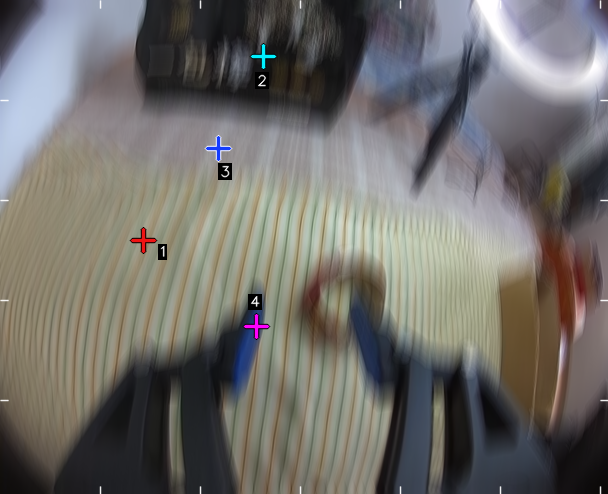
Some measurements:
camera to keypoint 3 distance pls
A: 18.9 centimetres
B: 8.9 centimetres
A
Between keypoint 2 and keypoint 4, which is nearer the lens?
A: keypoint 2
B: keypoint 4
B
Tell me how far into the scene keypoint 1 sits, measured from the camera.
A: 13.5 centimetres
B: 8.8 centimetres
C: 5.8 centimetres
A
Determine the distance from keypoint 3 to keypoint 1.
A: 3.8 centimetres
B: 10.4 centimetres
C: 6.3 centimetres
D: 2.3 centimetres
B
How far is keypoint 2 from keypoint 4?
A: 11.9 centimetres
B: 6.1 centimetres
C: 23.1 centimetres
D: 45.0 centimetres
C
